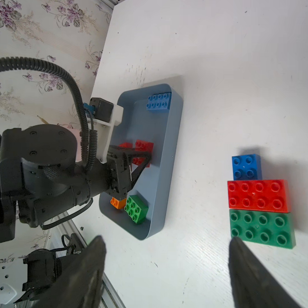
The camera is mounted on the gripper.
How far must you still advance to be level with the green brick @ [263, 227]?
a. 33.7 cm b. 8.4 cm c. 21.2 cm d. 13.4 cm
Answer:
b
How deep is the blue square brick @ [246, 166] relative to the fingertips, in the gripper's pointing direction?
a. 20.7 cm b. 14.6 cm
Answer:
b
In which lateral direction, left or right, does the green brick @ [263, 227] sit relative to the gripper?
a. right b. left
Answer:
a
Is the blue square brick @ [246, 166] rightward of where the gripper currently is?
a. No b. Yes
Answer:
b
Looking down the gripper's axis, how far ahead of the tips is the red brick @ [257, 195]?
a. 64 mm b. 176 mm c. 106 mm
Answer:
c
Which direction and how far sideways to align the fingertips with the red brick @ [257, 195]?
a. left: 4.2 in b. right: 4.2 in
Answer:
b
